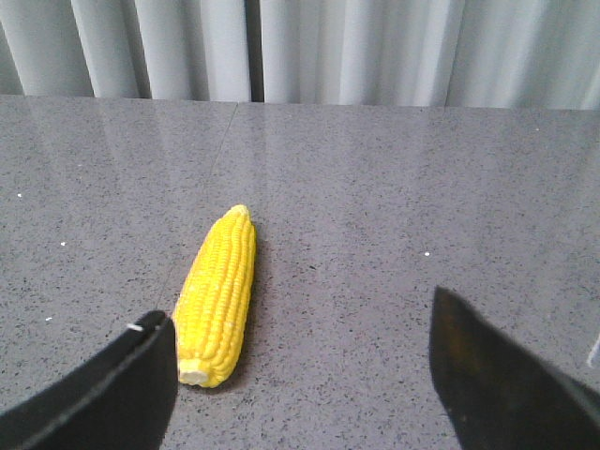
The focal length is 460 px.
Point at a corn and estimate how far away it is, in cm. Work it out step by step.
Pixel: (211, 309)
Opposite edges: (181, 289), (248, 300)
Span in the image = sqrt((248 - 181)**2 + (300 - 289)**2) = 68 px
True span ~ 4.8 cm
Depth = focal length * true span / span in the image = 460 * 4.8 / 68 = 32.5 cm
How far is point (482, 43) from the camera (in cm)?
67.0
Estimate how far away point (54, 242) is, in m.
0.43
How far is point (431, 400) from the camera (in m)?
0.31
